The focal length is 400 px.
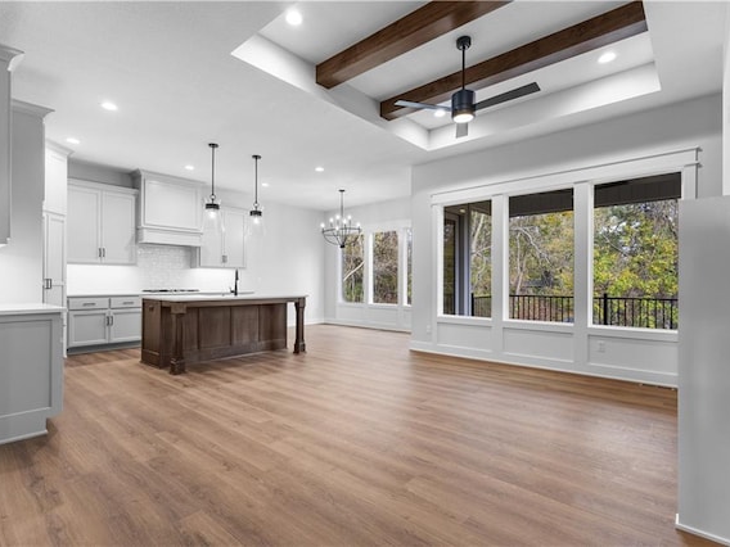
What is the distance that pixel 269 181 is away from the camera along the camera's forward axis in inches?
293

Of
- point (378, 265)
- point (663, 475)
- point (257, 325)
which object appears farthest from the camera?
point (378, 265)

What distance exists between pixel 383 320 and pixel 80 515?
7.61 meters

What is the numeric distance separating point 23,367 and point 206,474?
64.7 inches

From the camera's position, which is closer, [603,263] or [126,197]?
[603,263]

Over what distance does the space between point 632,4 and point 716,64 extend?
1.10 meters

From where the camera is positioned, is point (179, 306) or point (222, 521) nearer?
point (222, 521)

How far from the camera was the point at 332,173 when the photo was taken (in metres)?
6.89

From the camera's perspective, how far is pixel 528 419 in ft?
10.7

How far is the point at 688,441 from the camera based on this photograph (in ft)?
6.20

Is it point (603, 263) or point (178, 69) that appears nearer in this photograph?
point (178, 69)

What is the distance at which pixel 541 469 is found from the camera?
240 cm

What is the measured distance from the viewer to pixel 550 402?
3.71 m

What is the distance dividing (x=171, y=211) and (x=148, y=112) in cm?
295

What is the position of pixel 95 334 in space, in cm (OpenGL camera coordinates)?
(-407, -92, -587)

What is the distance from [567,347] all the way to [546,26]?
11.4ft

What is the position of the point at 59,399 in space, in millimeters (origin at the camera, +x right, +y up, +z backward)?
(-2266, -940, -2874)

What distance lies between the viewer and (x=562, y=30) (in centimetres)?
339

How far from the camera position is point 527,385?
14.0 feet

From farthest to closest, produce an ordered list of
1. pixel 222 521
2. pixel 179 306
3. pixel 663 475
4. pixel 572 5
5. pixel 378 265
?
pixel 378 265, pixel 179 306, pixel 572 5, pixel 663 475, pixel 222 521

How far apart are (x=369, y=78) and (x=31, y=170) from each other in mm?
3674

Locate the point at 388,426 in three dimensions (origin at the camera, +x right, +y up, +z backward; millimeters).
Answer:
(179, -1176, -3031)

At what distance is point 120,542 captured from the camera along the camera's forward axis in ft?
5.49
